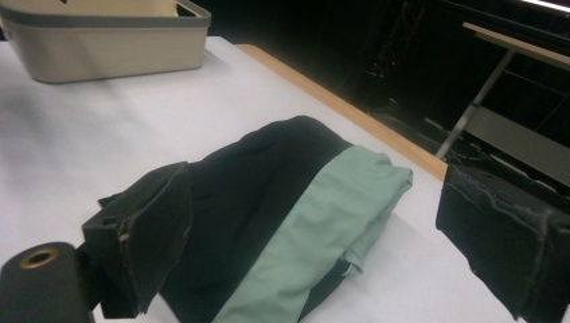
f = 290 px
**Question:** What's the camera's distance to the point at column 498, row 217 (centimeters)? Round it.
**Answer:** 7 centimeters

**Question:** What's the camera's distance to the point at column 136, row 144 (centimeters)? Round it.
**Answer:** 33 centimeters

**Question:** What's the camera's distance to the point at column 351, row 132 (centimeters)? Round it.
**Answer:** 46 centimeters

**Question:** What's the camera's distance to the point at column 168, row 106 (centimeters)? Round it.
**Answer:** 40 centimeters

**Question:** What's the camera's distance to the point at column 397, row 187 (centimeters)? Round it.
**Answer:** 25 centimeters

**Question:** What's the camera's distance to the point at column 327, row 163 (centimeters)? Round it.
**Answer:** 25 centimeters

